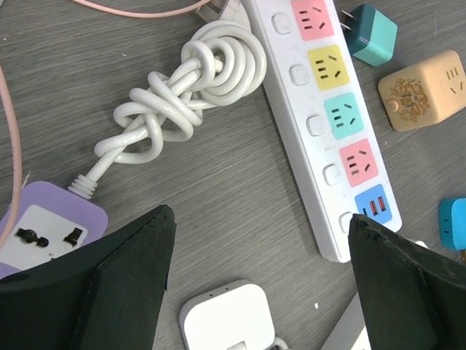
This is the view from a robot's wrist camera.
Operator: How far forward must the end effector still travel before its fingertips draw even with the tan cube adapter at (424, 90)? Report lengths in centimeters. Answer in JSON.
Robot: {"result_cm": 17.2}
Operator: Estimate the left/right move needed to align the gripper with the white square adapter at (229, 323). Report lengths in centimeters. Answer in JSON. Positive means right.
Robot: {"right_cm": -2.5}
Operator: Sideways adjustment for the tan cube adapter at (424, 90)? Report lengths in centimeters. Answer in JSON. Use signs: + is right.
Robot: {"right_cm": 14.2}
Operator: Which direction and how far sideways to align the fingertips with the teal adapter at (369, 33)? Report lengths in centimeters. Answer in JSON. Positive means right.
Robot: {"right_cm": 9.6}
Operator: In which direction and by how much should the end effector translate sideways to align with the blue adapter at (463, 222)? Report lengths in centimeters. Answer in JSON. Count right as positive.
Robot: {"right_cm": 21.6}
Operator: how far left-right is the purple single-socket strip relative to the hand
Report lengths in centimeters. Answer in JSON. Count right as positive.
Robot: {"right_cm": -12.0}
